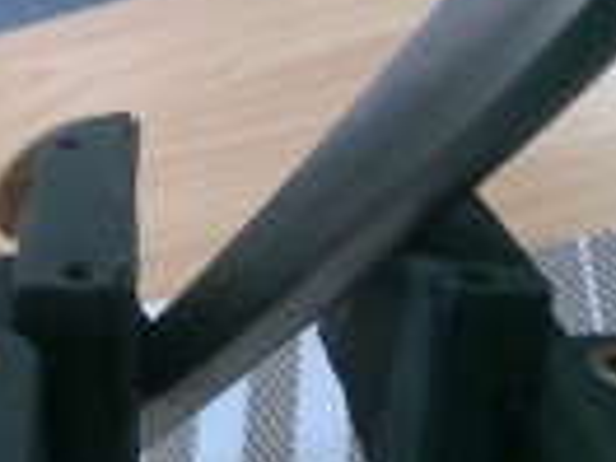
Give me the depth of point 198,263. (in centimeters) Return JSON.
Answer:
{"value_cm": 25.1}
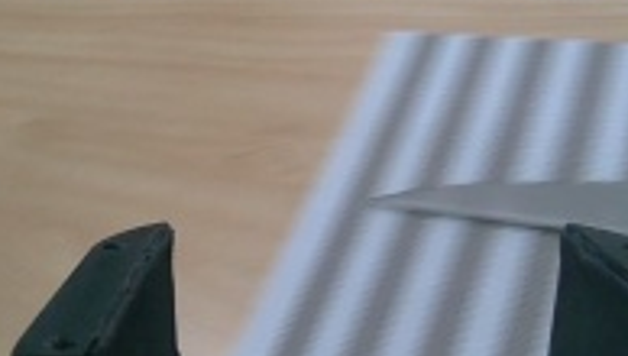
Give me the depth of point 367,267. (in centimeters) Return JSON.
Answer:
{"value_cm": 23.5}
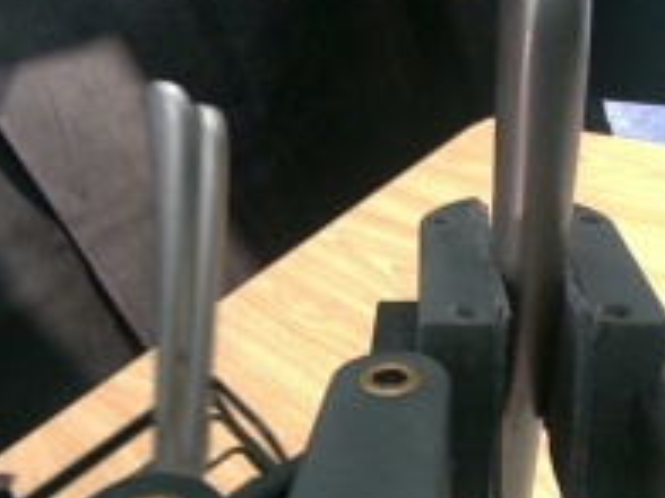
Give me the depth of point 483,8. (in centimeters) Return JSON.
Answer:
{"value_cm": 154.2}
